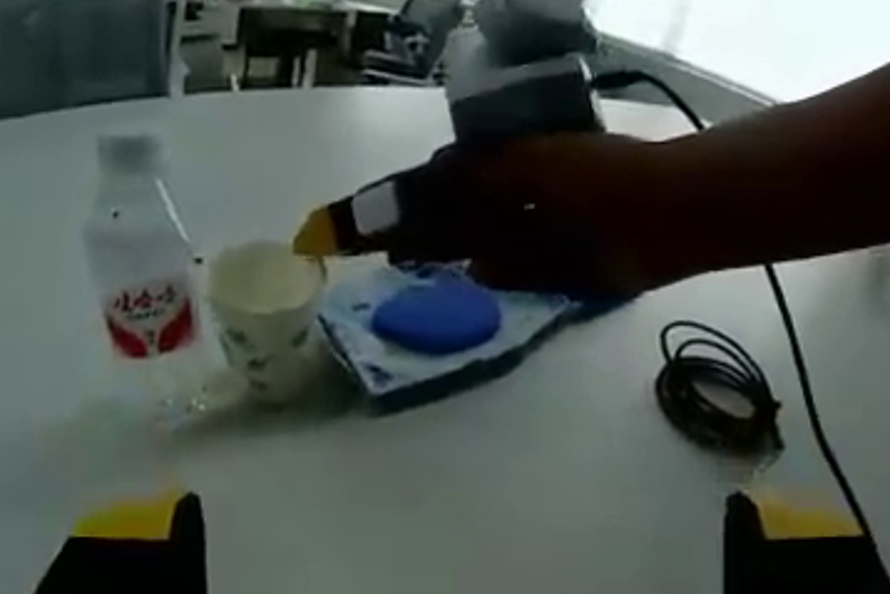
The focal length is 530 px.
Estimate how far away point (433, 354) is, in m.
0.360
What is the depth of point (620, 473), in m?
0.304
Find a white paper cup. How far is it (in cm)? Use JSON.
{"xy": [262, 292], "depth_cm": 28.9}
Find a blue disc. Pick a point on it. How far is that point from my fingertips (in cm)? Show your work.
Where the fingertips would meet: at (485, 454), depth ≈ 12.4 cm
Blue disc: at (451, 316), depth ≈ 38.6 cm
Ahead = object depth − fingertip depth = 38.6 − 12.4 = 26.2 cm
Right of the fingertips ≈ -3.0 cm
Down from the fingertips ≈ -0.3 cm
Distance = √(ahead² + right² + down²) = √(26.2² + (-3.0)² + (-0.3)²) = 26.4 cm
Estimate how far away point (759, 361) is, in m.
0.424
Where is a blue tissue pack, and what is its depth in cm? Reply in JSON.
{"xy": [401, 379], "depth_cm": 33.0}
